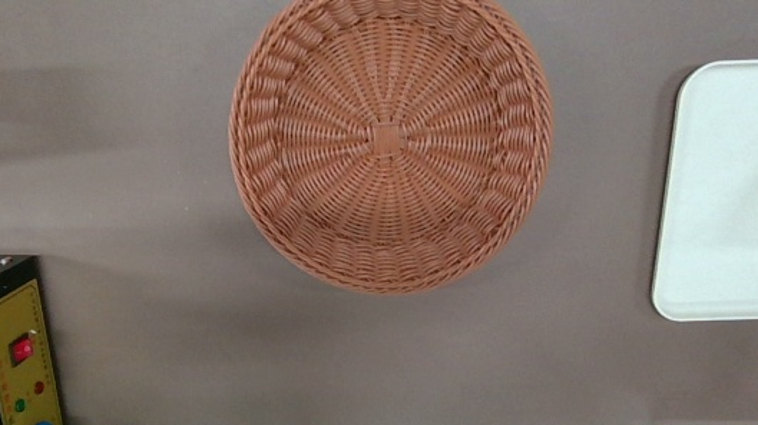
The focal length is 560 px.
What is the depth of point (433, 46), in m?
0.52
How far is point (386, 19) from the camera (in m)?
0.51
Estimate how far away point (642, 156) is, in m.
0.55
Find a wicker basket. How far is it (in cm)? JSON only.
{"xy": [391, 112], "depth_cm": 53.5}
